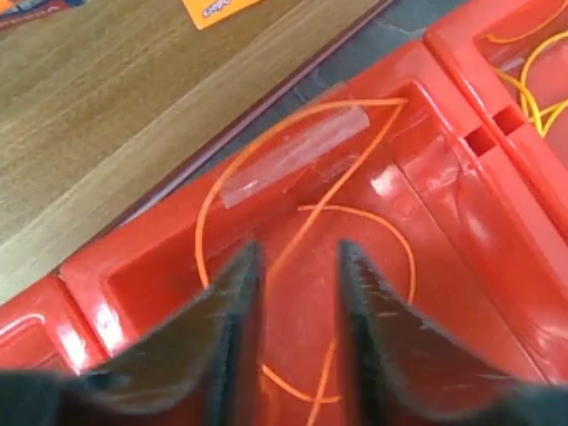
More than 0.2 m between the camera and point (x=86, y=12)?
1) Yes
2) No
1
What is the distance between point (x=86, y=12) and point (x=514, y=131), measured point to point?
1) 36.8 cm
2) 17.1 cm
2
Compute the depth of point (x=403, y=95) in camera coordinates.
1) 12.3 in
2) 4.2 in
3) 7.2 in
3
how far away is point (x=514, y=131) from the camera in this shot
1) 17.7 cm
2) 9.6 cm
1
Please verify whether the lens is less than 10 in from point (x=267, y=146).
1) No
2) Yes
2
